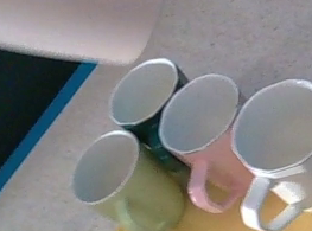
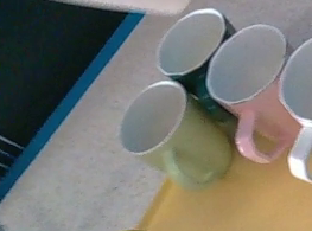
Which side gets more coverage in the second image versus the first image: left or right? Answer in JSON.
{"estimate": "left"}

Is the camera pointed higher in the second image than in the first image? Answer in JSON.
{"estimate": "no"}

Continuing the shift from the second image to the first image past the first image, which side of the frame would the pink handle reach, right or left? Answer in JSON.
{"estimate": "left"}

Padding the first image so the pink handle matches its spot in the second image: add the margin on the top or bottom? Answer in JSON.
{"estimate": "bottom"}

